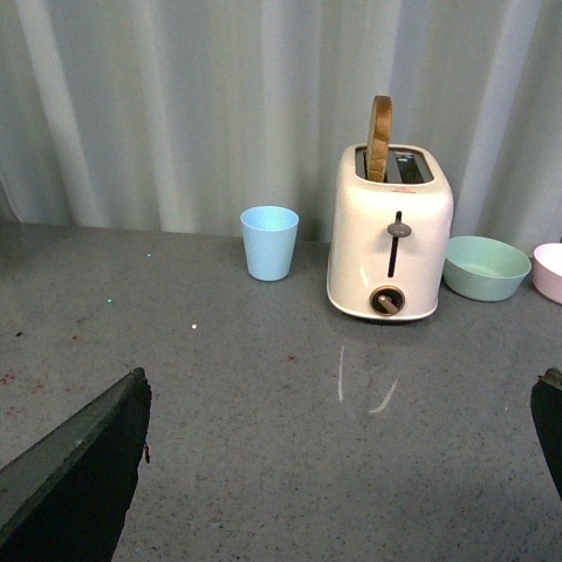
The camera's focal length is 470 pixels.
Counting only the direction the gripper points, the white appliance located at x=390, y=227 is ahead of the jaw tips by 14.2 inches.
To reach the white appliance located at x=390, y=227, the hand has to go right.
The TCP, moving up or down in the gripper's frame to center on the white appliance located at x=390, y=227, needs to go 4.5 inches down.
